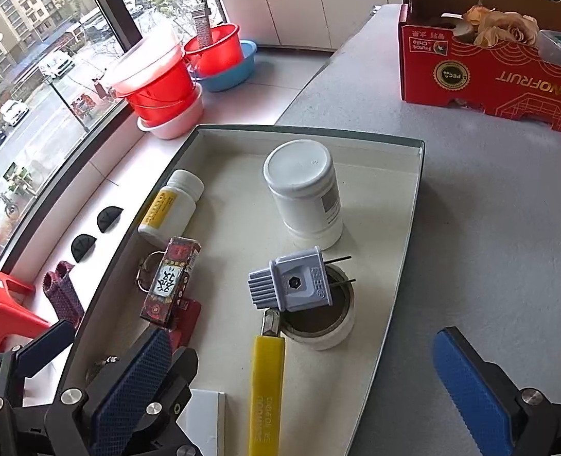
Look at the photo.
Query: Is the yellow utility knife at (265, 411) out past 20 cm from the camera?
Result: No.
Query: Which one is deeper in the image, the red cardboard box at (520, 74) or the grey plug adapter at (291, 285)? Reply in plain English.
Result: The red cardboard box is farther.
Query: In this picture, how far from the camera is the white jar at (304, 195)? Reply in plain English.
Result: Depth: 17 cm.
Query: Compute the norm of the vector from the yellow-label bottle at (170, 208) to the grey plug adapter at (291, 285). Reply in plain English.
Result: 13 cm
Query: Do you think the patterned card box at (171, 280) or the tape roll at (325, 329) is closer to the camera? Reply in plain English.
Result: the tape roll
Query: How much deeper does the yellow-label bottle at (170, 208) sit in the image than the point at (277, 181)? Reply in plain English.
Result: The gap is 7 cm.
